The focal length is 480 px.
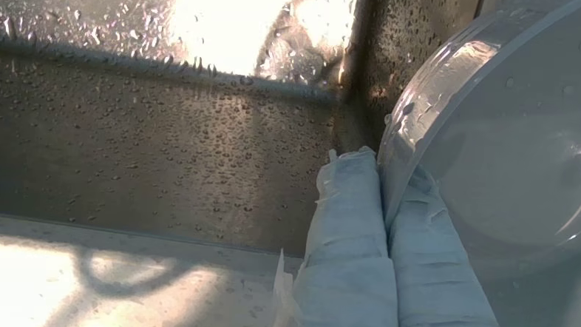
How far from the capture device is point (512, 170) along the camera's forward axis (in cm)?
17.1

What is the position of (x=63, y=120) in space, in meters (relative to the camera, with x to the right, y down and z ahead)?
(-0.129, -0.024, 0.287)

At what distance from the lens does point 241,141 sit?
297 millimetres

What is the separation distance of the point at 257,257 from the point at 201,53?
23.6 cm

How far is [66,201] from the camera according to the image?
0.703ft

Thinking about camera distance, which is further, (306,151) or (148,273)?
(306,151)

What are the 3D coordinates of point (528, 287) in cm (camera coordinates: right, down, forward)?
(9.5, 4.9, 18.0)

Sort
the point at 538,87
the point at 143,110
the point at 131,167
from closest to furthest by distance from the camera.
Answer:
1. the point at 538,87
2. the point at 131,167
3. the point at 143,110

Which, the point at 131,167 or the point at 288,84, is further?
the point at 288,84

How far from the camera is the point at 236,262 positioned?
0.187 m

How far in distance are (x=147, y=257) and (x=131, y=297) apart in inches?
0.77

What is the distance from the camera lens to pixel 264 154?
28.4 centimetres

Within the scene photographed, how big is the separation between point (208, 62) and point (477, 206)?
263mm

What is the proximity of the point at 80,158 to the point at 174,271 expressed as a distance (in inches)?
3.78

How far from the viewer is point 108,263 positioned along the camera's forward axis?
0.191 metres

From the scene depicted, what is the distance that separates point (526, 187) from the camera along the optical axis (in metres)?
0.174

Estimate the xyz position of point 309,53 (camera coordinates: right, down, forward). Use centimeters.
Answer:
(1.5, -8.4, 37.4)

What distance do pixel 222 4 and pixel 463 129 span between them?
0.261 metres

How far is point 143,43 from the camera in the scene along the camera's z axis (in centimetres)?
38.3

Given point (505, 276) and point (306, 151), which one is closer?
point (505, 276)

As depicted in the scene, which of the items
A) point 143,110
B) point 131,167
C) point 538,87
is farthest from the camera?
point 143,110

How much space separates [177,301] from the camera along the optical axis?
7.62 inches

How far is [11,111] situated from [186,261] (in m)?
0.170
